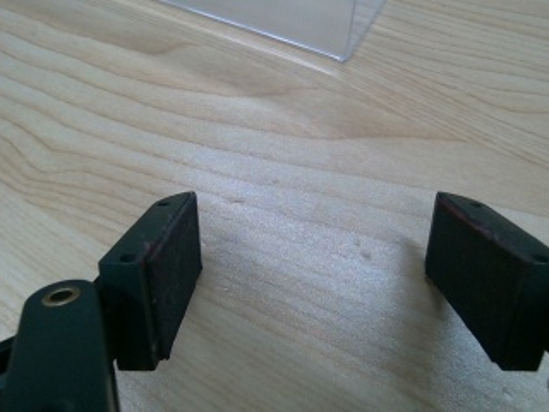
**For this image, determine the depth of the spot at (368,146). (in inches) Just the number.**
5.0

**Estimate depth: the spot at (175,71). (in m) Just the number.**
0.146

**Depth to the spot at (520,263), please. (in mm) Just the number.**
63

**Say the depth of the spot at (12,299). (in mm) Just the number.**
105

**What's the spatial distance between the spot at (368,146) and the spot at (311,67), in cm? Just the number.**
4.2

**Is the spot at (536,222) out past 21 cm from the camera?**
nope

